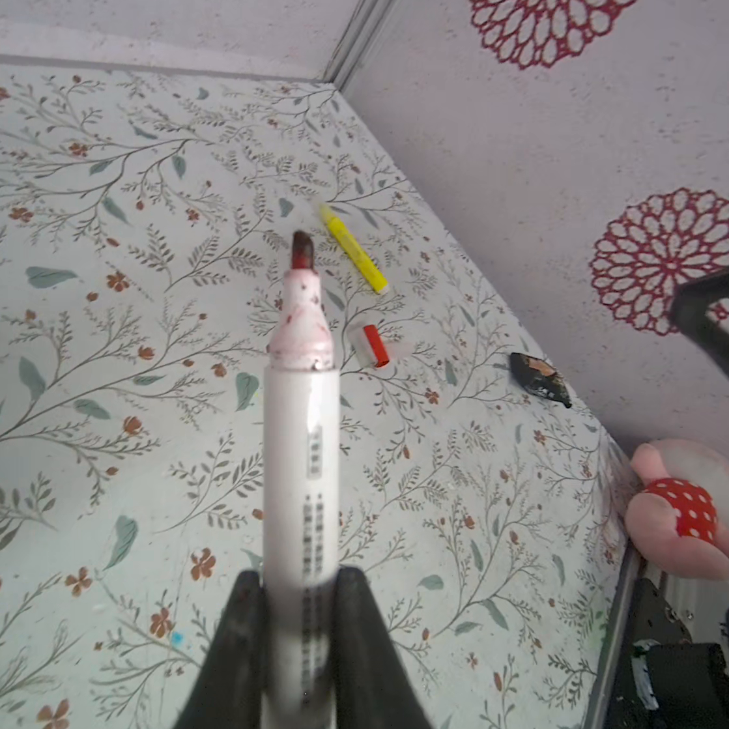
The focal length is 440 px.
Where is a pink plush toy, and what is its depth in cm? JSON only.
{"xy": [684, 507], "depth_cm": 47.2}
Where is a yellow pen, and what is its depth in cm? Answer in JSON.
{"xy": [355, 250], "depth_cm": 49.4}
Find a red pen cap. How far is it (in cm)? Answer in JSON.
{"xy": [374, 346], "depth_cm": 42.8}
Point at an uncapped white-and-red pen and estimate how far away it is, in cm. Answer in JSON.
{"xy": [301, 430], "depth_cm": 8.2}
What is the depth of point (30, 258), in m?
0.31
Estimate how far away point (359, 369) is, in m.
0.42
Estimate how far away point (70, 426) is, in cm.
27.3
